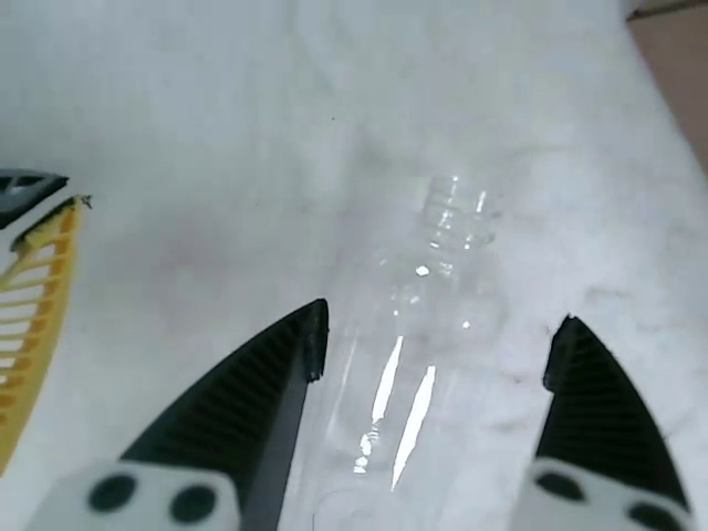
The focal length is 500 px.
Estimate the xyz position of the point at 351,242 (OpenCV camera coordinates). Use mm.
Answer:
(-3, -7, 146)

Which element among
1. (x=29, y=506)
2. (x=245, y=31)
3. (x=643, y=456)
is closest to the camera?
(x=643, y=456)

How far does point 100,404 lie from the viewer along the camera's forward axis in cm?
16.2

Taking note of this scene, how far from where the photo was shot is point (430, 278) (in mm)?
150

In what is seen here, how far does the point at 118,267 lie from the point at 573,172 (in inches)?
5.28

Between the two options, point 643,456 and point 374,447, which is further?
point 374,447

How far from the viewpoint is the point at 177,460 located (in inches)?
3.12

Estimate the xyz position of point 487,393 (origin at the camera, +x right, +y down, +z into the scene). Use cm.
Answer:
(4.0, 4.1, 16.1)

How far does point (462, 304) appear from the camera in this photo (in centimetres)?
15.2

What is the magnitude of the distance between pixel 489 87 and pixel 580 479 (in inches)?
3.89

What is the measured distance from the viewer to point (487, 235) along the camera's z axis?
5.74 inches

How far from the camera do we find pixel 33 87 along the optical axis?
0.133 metres

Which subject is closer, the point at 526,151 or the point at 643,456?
the point at 643,456

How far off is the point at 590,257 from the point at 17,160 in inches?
6.53

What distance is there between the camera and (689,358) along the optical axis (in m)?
0.158

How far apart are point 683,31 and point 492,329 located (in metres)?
0.091

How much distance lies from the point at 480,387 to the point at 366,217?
0.067 meters

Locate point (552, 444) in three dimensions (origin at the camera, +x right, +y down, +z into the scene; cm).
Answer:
(3.3, 3.1, 8.6)

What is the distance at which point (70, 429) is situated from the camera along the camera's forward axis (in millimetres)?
165

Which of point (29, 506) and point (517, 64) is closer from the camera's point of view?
point (517, 64)

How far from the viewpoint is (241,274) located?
0.149 meters

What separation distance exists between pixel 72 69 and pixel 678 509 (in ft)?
0.531

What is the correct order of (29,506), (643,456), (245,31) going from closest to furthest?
(643,456)
(245,31)
(29,506)
